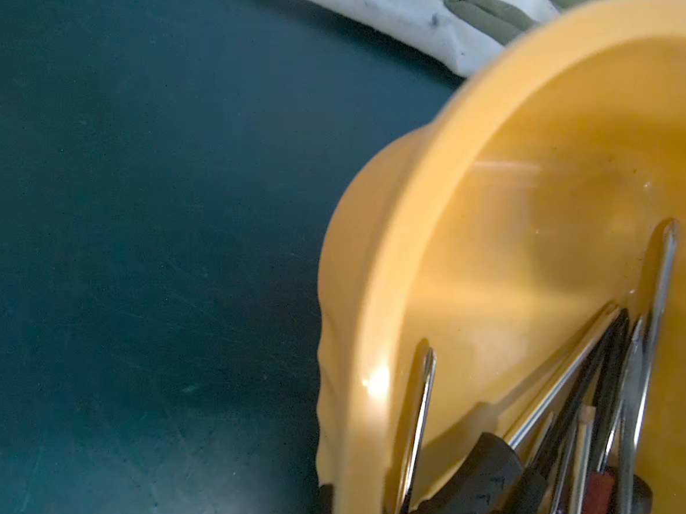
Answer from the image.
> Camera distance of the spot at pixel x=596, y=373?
0.144 meters or so.
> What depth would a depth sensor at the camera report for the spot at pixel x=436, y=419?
Maybe 0.135 meters.
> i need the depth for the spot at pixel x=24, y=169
The depth is 0.135 meters.
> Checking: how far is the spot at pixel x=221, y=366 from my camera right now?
I'd estimate 0.149 meters.
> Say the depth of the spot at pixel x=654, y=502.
That's 0.147 meters.
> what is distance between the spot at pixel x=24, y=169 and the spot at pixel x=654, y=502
Approximately 0.254 meters.
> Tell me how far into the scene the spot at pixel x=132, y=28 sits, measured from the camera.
Roughly 0.149 meters from the viewpoint.
